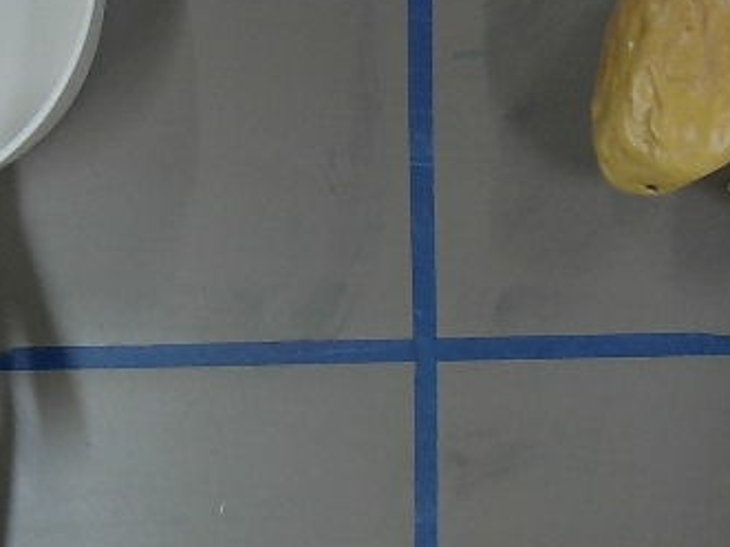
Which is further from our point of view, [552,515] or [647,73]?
[552,515]

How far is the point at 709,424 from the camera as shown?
0.43 m

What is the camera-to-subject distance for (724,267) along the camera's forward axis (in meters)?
0.43

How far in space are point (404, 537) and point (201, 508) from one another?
0.288 ft

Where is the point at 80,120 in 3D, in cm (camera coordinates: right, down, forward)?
(-11.5, -6.2, 41.3)

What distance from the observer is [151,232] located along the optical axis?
41.9cm

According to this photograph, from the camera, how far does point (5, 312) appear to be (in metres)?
0.42

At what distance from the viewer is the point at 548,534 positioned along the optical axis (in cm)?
43.7

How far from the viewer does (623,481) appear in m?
0.44

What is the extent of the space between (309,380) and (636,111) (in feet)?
0.55

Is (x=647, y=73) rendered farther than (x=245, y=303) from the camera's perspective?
No

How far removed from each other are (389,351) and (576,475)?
9.6cm

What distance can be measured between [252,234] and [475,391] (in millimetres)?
113

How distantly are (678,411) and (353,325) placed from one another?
141mm

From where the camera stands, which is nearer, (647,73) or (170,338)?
(647,73)

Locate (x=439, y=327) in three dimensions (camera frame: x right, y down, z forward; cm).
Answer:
(3.1, 2.3, 42.6)

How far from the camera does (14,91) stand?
0.41m

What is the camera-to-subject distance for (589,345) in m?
0.43

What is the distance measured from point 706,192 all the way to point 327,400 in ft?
0.58

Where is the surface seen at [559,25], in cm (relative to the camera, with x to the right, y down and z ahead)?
(7.7, -9.8, 41.5)

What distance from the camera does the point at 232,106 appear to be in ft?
1.36
